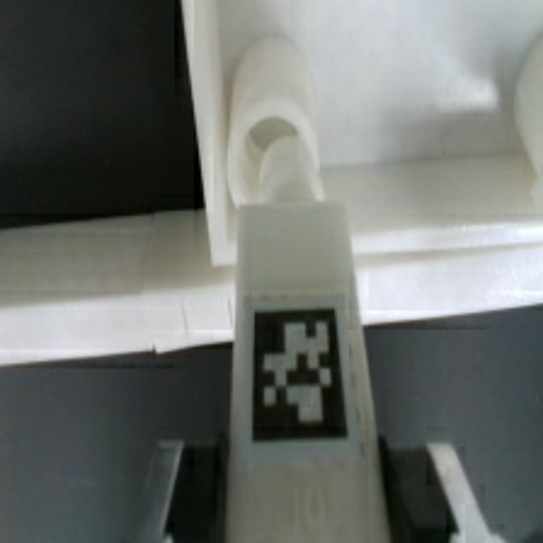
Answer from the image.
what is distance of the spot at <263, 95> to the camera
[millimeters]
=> ~135 millimeters
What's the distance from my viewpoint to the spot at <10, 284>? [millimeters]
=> ~165 millimeters
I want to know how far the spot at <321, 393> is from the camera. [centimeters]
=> ~8 centimeters
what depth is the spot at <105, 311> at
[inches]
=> ~6 inches
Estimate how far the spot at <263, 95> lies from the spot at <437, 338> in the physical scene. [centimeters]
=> ~14 centimeters
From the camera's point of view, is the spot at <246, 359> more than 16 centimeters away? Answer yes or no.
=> no
